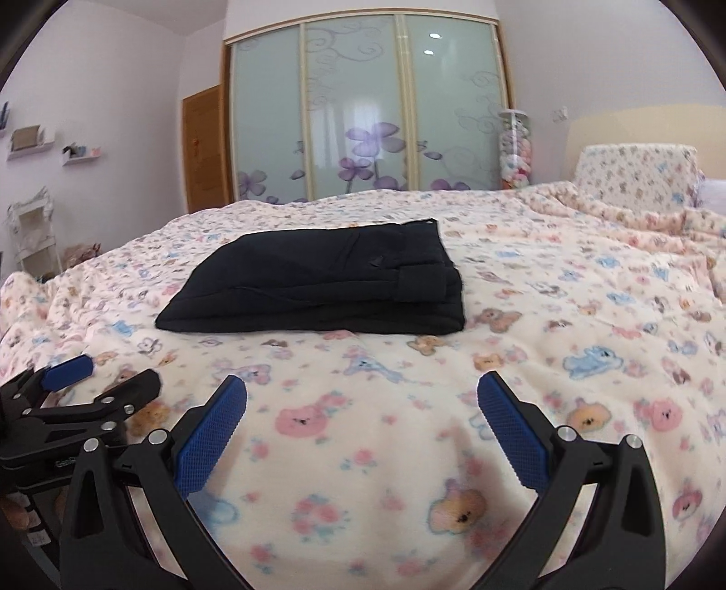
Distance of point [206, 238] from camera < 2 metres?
Yes

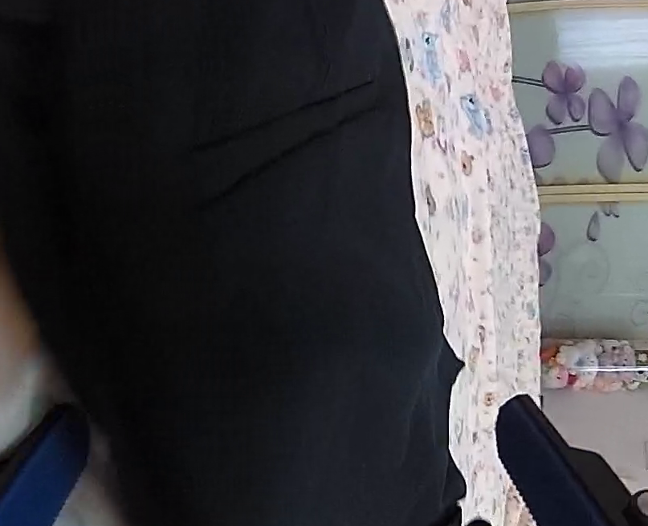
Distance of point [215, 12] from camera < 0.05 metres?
No

